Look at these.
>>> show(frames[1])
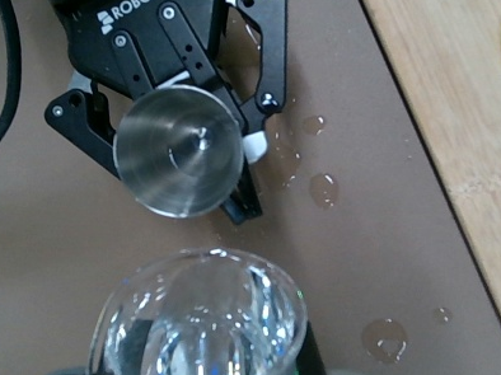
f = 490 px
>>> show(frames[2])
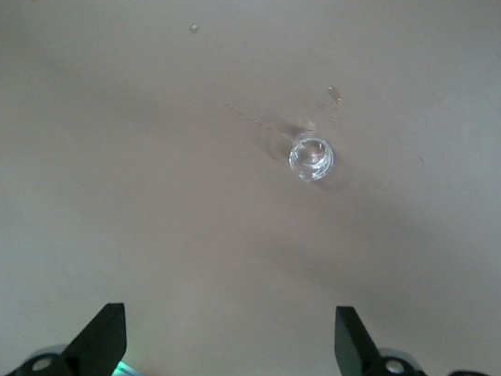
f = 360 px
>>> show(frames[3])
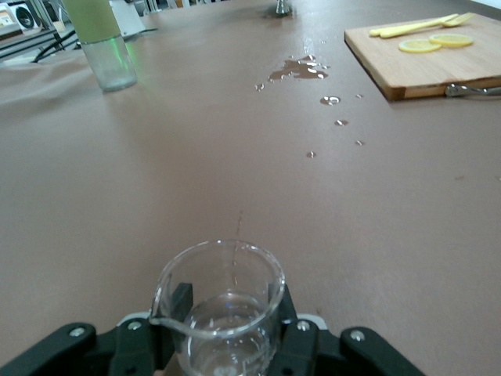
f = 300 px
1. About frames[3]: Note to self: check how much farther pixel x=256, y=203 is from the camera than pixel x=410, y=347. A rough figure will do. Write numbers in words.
One hundred one millimetres.
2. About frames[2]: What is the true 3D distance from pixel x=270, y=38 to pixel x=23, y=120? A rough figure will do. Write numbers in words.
Three hundred fifty-eight millimetres.
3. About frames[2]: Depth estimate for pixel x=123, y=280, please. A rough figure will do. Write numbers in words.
Five hundred sixty-two millimetres.
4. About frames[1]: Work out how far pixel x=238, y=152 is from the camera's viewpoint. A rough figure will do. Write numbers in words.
One hundred seventy millimetres.
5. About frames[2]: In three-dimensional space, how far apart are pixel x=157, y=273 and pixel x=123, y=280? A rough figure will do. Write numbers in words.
Sixty millimetres.
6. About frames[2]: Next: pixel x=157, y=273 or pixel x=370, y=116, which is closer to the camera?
Pixel x=370, y=116.
